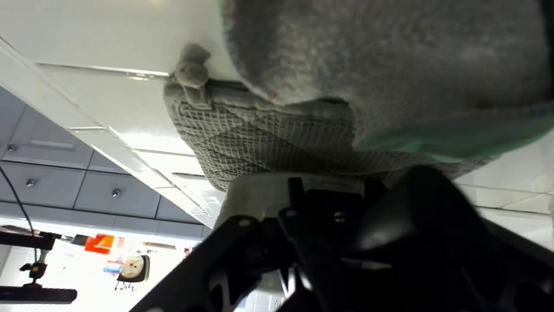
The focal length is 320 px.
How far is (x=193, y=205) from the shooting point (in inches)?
18.65

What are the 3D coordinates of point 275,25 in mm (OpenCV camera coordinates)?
(-1, -32, 77)

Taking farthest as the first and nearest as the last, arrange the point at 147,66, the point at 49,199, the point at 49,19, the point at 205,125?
the point at 49,199
the point at 205,125
the point at 147,66
the point at 49,19

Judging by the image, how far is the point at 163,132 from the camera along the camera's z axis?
22.7cm

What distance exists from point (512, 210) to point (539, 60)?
0.289m

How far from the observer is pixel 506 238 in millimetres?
107

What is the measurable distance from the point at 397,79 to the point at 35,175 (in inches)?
56.60

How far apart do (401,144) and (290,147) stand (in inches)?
3.92

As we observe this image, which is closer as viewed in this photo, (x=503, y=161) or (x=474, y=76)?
(x=474, y=76)

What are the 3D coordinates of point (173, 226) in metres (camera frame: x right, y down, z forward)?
(-0.368, 0.238, 1.096)

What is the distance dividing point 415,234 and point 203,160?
190 mm

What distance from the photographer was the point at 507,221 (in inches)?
13.46

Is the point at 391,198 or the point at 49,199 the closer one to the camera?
the point at 391,198

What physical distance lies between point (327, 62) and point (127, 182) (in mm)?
1219

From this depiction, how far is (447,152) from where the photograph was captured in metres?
0.109

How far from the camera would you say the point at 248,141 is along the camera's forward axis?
197 mm

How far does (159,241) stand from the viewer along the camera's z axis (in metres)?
1.260

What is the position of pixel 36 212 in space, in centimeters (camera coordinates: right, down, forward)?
(-86.0, 19.4, 112.3)

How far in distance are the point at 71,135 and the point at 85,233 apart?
38.4 cm

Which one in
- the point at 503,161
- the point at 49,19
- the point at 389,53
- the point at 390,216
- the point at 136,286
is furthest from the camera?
the point at 136,286

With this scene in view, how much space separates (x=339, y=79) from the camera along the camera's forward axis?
0.088 metres

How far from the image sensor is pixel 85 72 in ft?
0.541

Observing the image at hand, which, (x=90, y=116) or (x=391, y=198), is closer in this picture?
(x=391, y=198)
